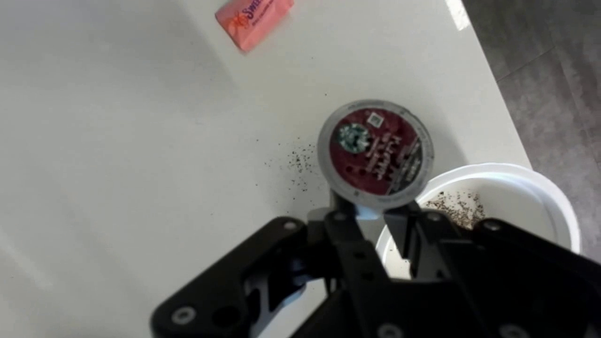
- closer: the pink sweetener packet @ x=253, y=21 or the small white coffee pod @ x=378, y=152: the small white coffee pod
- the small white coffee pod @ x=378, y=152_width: 4.8 centimetres
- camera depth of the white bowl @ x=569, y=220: 24.6 centimetres
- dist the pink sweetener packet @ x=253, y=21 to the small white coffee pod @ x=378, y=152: 15.2 centimetres
